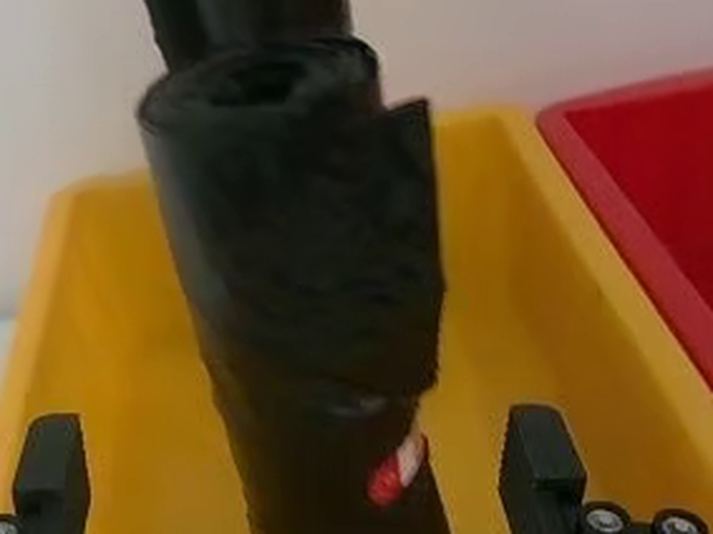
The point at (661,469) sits 23.2 cm from the camera.
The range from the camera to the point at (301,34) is 23.5 cm.
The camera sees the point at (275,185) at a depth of 15.9 cm.
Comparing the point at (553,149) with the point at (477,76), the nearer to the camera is the point at (553,149).
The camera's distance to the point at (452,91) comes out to 39.1 cm.
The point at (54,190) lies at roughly 38.1 cm from the camera.
